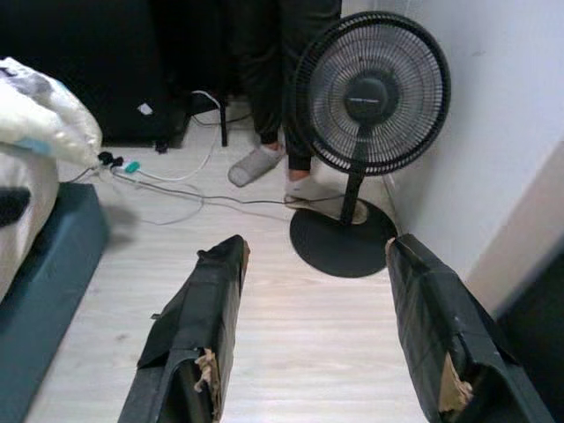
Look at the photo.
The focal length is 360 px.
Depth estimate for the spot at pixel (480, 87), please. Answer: 68.0 cm.
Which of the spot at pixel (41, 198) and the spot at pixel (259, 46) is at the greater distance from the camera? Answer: The spot at pixel (259, 46).
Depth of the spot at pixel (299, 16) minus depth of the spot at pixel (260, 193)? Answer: -32.4 cm.
